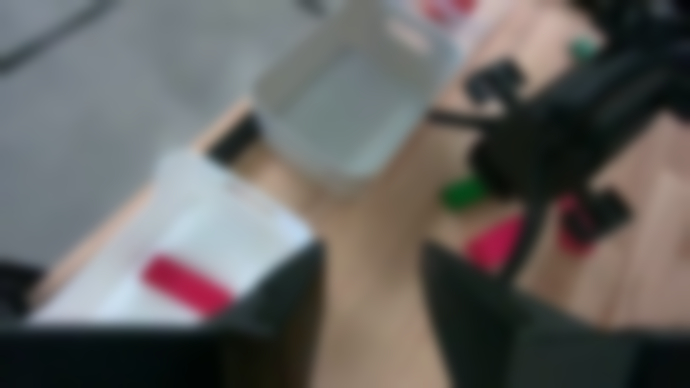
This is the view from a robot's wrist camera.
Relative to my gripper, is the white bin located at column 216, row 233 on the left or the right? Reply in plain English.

Left, as far as I can tell.

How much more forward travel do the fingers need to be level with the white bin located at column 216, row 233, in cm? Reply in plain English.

19.8 cm from the fingertips.

